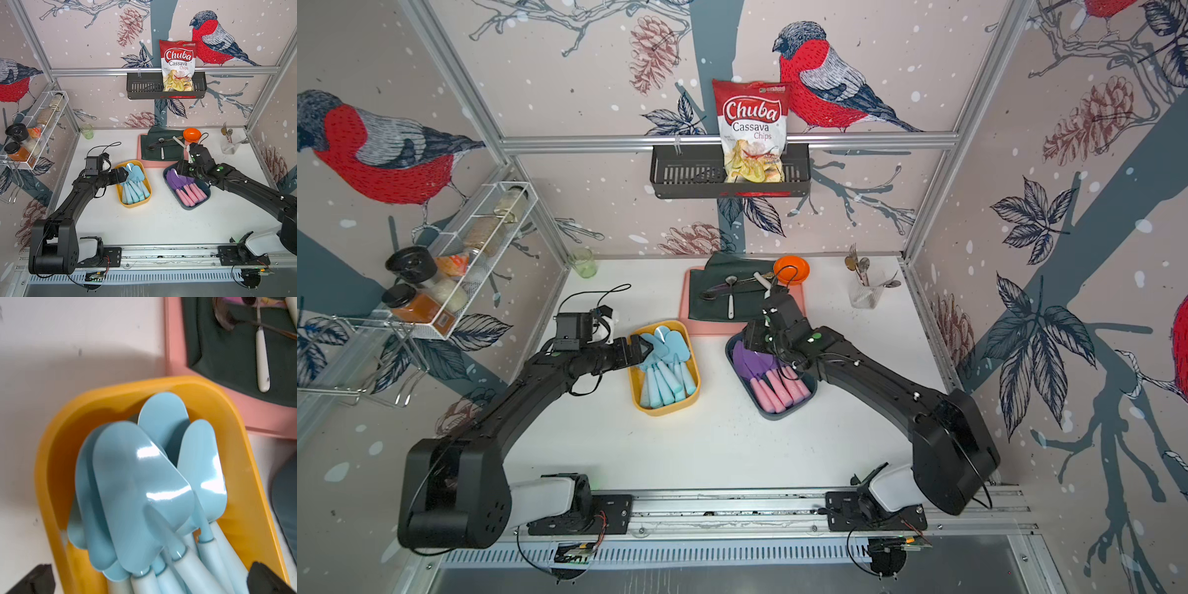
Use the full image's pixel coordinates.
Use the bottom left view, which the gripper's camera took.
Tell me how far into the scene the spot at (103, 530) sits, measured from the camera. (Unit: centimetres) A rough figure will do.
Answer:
13 cm
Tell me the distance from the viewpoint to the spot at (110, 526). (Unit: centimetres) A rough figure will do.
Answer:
13 cm
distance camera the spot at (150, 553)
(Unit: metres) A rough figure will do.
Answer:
0.14 m
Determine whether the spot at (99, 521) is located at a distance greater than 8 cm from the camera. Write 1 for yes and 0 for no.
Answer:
1
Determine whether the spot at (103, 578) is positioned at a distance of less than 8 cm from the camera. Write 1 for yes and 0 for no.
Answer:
0
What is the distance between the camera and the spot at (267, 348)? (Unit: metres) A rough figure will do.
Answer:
0.31 m
